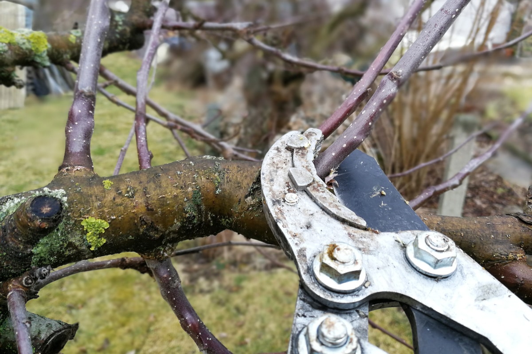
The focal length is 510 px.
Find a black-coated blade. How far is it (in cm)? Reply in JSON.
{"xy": [373, 196], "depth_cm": 17.2}
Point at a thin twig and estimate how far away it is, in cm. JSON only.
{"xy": [131, 262], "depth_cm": 20.9}
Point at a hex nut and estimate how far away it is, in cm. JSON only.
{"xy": [339, 267], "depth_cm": 14.0}
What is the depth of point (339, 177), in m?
0.177
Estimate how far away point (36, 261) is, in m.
0.148
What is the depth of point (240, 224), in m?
0.166
